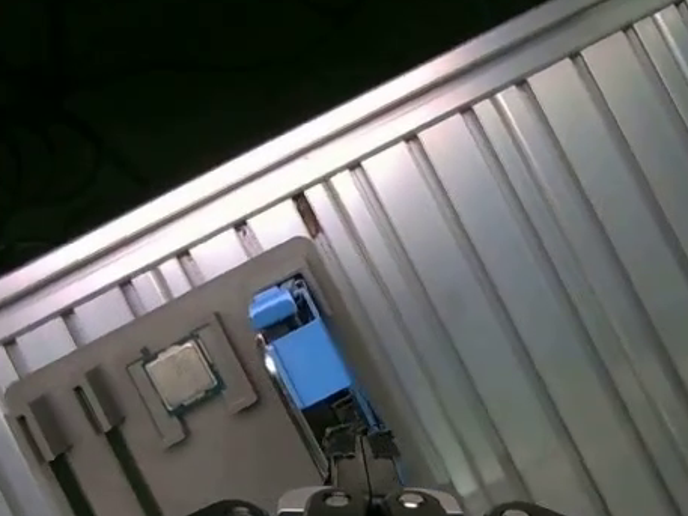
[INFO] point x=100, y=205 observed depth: 116.7 centimetres
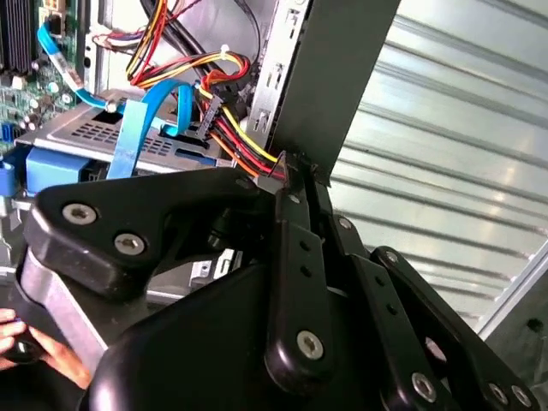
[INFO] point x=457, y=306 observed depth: 50.2 centimetres
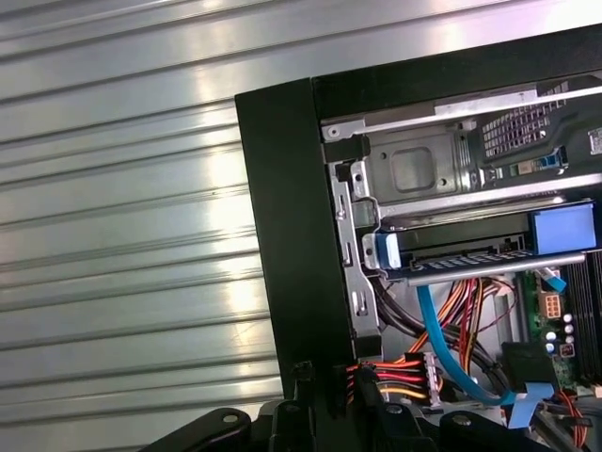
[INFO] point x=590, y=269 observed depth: 30.7 centimetres
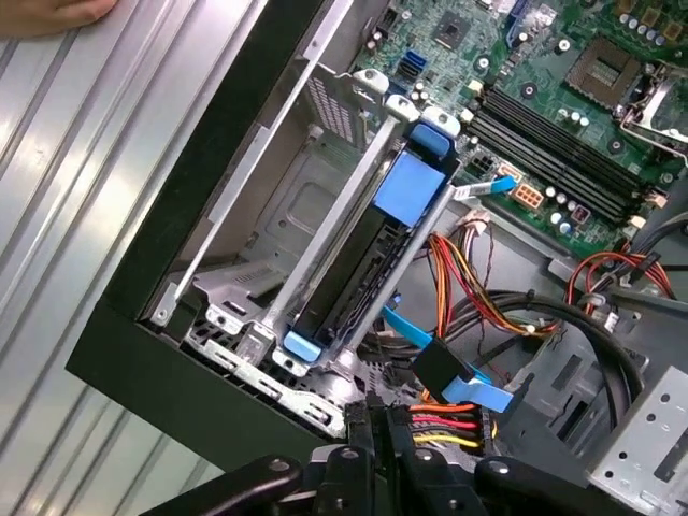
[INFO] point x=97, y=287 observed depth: 36.6 centimetres
